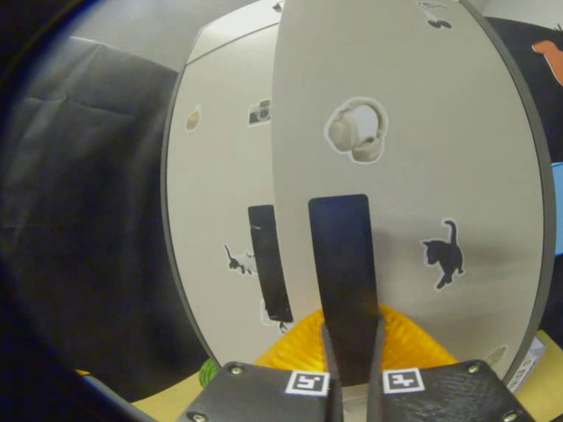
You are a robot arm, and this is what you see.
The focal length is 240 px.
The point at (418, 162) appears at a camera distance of 0.200 m.
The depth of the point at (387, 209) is 0.213 m.
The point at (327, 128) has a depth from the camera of 0.227 m.
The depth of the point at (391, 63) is 0.200 m.
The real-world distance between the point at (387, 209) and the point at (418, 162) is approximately 0.063 m.
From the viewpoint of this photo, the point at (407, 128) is 0.201 m away.
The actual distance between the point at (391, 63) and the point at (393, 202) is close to 0.185 m.
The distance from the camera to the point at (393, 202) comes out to 0.211 m.
